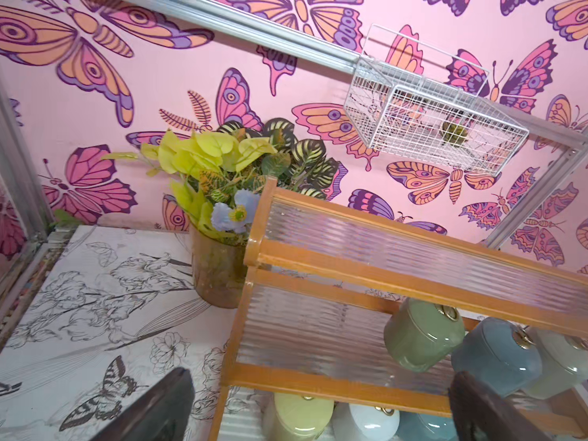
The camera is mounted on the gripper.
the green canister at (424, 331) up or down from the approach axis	down
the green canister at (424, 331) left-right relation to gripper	right
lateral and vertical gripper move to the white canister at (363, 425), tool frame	right 5.2 cm, down 27.5 cm
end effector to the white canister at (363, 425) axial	14.0 cm
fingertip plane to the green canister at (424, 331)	16.1 cm
